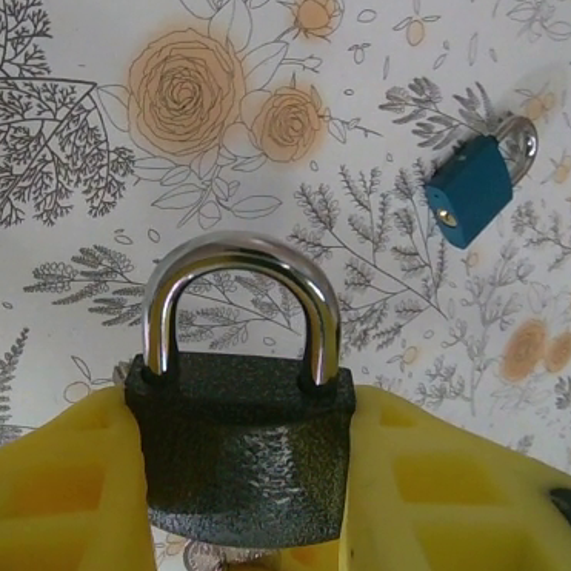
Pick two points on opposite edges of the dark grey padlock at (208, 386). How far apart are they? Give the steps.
Real size ≈ 3.2 cm
Opposite edges: (129, 378), (354, 402)
Size in the image = √((354 − 129)² + (402 − 378)²) = 226 px
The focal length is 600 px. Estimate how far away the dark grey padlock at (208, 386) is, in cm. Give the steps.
Distance = focal length × real size ÷ size in the image = 600 × 3.2 ÷ 226 = 8.5 cm
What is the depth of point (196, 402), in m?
0.081
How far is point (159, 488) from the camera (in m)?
0.083
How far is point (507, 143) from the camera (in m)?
0.263
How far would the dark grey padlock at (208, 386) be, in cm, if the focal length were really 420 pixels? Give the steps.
Distance = focal length × real size ÷ size in the image = 420 × 3.2 ÷ 226 = 5.9 cm
